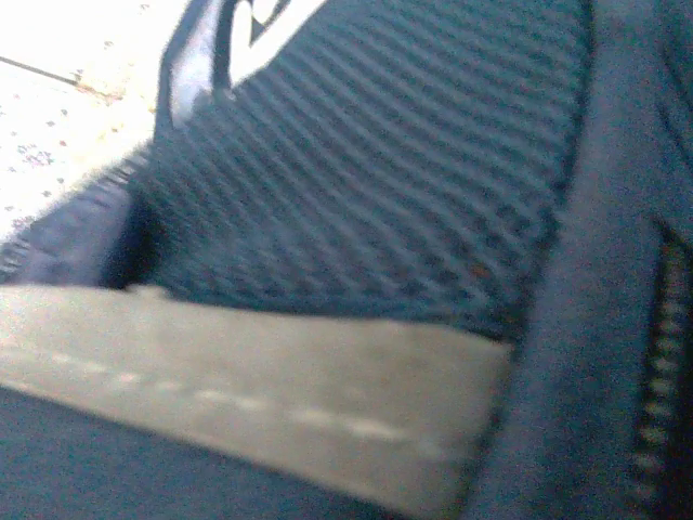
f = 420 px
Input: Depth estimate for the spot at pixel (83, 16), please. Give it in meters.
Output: That's 0.544 m.
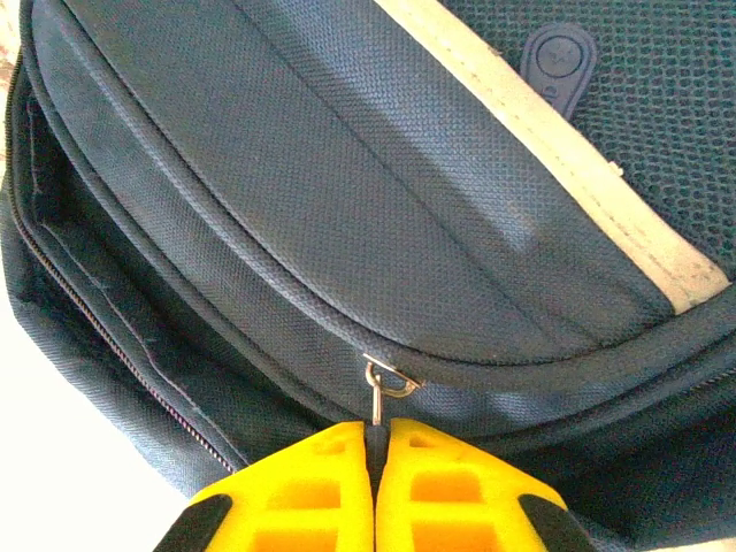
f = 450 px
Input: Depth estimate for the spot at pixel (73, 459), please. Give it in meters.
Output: That's 0.203 m.
